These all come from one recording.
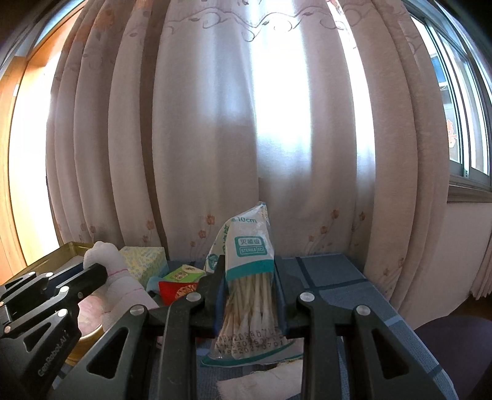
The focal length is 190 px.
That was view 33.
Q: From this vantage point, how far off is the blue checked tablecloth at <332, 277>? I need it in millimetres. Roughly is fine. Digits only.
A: 288
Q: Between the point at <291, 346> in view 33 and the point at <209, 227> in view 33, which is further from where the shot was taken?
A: point at <209, 227> in view 33
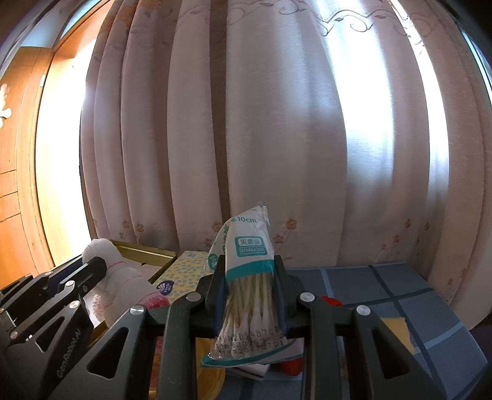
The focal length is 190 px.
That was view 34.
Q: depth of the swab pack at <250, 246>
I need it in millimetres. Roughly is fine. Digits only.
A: 107
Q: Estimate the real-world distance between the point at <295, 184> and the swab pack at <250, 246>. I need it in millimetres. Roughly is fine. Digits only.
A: 197
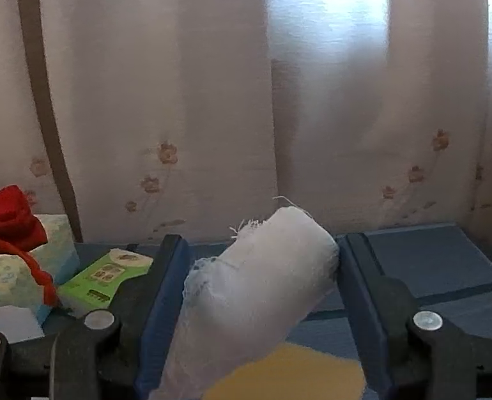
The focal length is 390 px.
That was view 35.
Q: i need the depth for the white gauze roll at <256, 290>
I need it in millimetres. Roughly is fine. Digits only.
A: 99
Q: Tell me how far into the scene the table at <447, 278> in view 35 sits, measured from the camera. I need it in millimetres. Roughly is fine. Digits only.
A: 278
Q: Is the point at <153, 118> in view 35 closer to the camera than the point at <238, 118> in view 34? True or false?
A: False
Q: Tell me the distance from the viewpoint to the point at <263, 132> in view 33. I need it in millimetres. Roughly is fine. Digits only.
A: 301
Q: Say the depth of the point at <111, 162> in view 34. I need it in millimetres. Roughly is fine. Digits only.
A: 301
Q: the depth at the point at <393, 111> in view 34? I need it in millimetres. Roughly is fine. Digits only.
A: 215
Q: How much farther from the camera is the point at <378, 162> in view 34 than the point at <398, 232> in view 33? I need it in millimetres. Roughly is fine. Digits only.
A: 33
